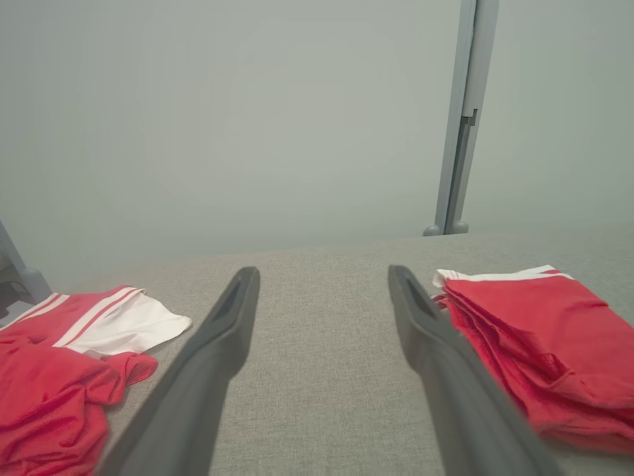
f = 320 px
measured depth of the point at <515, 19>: 23.9 inches.
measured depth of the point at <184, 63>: 23.5 inches.
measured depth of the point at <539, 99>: 26.5 inches.
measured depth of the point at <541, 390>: 7.2 inches.
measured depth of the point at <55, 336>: 11.6 inches.
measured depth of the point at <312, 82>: 24.7 inches.
